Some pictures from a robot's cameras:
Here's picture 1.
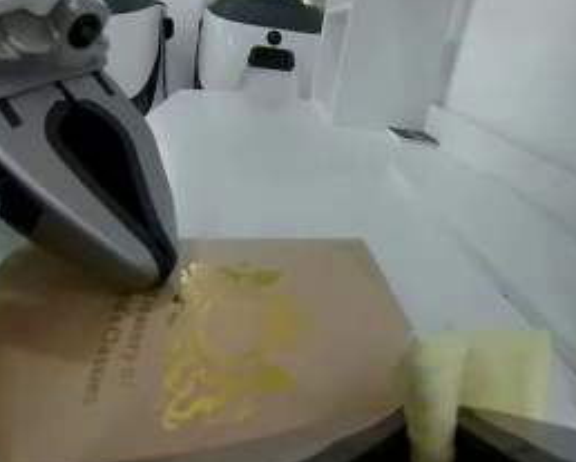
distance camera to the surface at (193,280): 18.5 centimeters.
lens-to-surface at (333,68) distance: 85.8 centimeters.
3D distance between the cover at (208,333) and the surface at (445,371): 10.4 centimeters.
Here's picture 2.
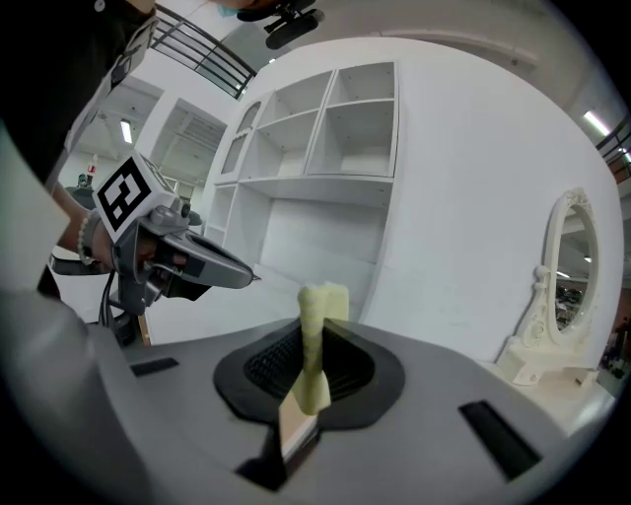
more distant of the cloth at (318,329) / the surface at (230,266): The surface at (230,266).
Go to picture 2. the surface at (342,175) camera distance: 40.6 centimeters.
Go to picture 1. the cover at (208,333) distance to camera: 15.2 centimeters.
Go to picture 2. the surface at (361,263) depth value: 62.2 centimeters.
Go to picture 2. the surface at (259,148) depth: 70.5 centimeters.
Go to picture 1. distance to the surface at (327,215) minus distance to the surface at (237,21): -83.8 centimeters.
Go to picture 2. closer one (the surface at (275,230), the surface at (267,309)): The surface at (267,309).
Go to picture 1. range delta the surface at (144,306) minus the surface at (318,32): -106.3 centimeters.
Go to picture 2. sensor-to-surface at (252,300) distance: 58.6 centimeters.
